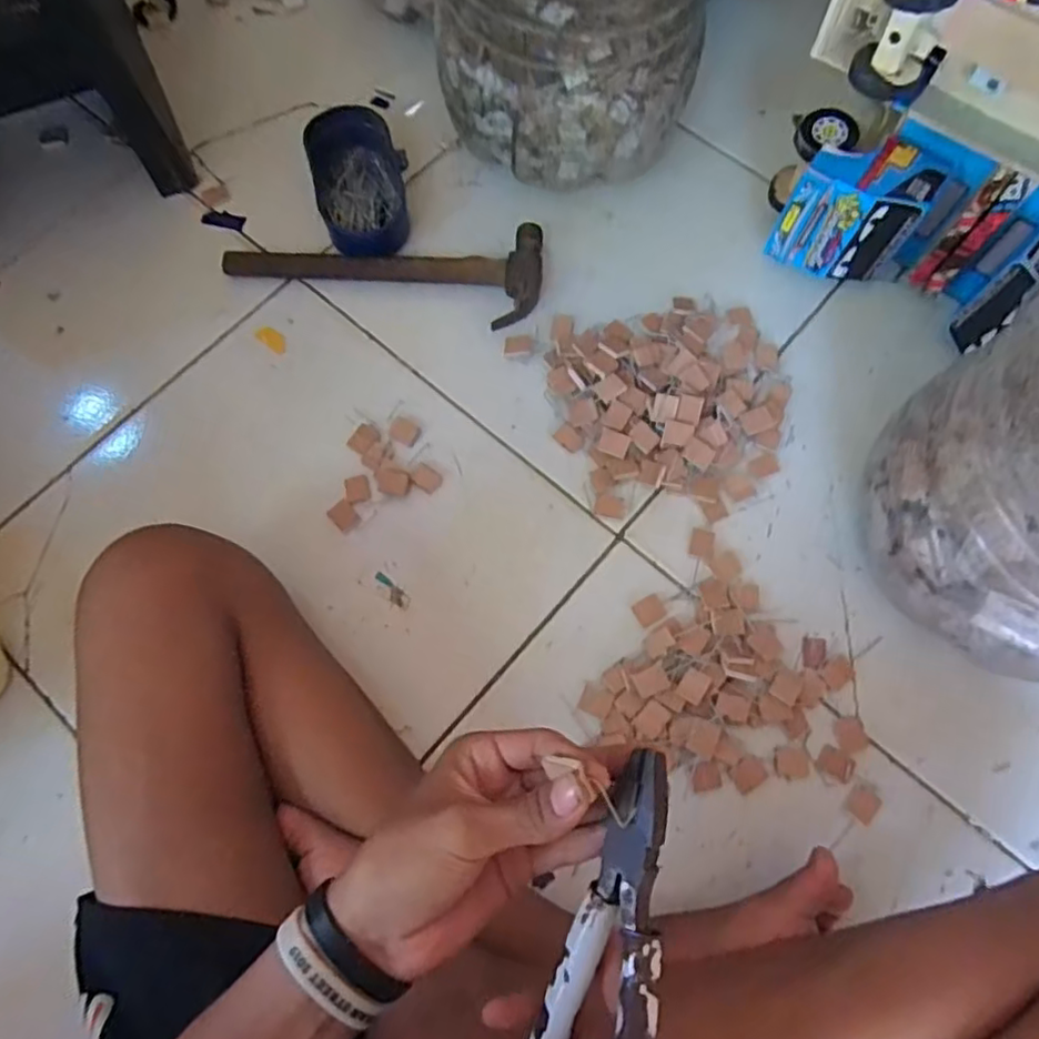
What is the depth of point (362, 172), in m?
0.647
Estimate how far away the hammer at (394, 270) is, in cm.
64.8
